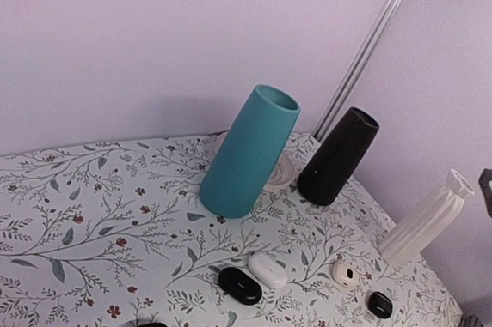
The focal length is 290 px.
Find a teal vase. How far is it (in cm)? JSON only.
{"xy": [244, 162], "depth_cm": 41.1}
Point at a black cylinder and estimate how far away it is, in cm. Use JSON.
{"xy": [332, 165], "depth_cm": 54.6}
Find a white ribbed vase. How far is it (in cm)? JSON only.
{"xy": [439, 208], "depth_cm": 44.4}
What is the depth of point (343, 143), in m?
0.515
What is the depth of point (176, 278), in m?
0.386
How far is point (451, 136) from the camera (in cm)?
55.8
